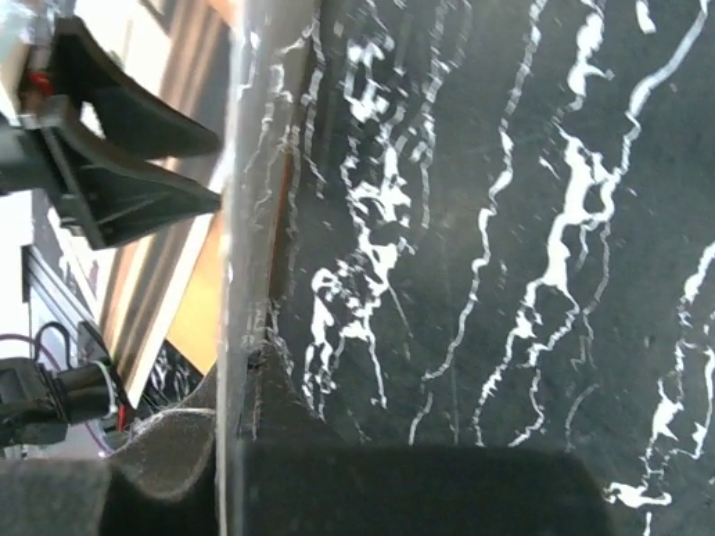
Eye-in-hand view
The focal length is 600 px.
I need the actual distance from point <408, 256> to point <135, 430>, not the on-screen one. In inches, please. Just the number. 17
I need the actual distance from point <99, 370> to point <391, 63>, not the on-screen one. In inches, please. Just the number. 19
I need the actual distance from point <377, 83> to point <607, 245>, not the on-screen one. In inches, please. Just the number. 6
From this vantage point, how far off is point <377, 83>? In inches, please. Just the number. 13
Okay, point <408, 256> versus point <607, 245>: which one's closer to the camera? point <607, 245>
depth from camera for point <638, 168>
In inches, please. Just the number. 10
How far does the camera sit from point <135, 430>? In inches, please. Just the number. 24
